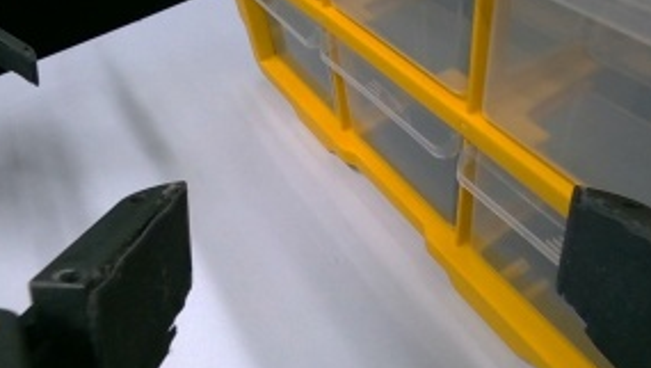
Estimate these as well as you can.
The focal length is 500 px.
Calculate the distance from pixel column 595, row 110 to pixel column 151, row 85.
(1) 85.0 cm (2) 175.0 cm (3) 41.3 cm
(3) 41.3 cm
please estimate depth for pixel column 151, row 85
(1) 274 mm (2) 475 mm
(2) 475 mm
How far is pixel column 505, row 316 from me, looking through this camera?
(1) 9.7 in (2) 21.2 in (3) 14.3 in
(1) 9.7 in
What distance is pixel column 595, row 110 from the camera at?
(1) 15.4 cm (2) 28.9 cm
(1) 15.4 cm
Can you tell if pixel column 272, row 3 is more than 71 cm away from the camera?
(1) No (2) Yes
(1) No
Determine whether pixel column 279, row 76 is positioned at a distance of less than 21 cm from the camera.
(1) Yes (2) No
(2) No
